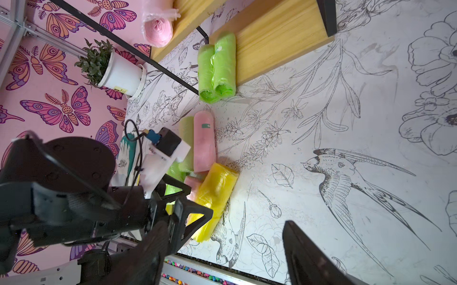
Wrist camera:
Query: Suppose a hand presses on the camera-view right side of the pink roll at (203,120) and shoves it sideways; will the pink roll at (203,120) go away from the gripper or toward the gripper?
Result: away from the gripper
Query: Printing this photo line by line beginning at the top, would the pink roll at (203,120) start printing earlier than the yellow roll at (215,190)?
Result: yes
